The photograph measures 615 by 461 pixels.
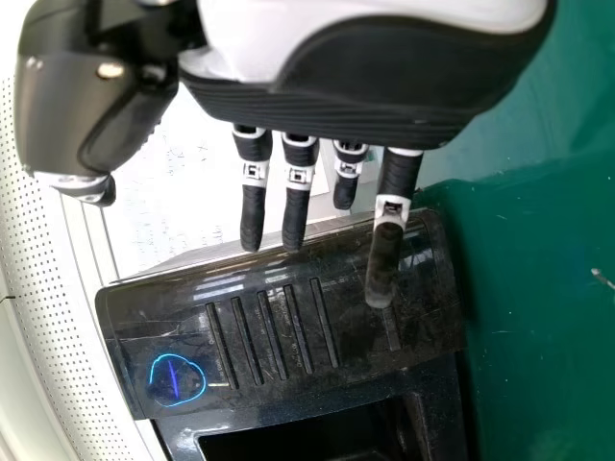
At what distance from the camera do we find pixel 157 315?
0.702 feet

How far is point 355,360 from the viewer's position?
22.9 cm

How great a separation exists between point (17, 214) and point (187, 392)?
55.5 centimetres

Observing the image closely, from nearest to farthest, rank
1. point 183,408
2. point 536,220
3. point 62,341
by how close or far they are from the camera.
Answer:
1. point 536,220
2. point 183,408
3. point 62,341

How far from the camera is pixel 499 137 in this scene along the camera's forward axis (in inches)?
6.73

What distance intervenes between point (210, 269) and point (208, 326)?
0.037 meters

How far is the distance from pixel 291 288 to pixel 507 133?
0.154 meters

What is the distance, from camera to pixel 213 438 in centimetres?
26.0

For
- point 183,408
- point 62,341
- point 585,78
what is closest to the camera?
point 585,78

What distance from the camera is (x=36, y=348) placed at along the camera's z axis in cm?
50.8

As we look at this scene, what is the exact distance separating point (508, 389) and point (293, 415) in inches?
6.08

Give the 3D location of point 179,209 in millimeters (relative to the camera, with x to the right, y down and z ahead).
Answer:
(-284, -28, 623)

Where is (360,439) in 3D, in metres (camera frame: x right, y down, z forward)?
(0.042, 0.338, 0.508)

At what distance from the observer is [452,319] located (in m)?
0.235

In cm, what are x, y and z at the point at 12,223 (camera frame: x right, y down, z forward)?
(-57.6, -0.3, 48.6)

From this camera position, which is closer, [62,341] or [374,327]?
[374,327]

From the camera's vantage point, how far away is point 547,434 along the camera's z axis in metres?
0.167

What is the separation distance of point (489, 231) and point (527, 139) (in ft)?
0.223

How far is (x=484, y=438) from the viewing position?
0.846 feet

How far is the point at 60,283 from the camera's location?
51.5cm

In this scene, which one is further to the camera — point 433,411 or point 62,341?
point 62,341

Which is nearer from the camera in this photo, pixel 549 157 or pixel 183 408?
pixel 549 157

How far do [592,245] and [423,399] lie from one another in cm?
19.5
